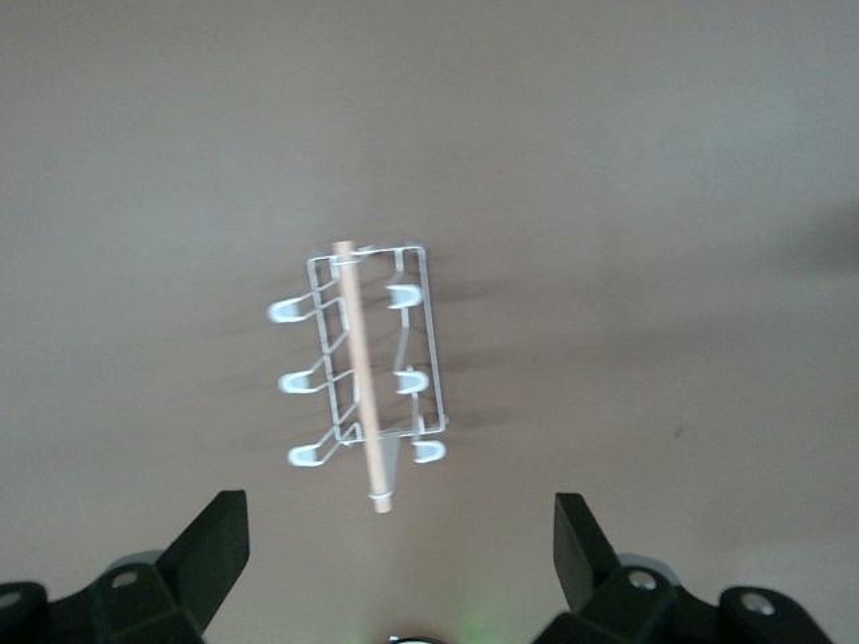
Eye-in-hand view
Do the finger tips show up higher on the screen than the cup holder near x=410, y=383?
no
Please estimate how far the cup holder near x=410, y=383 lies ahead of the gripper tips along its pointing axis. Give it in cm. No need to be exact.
31
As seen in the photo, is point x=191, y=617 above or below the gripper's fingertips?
below
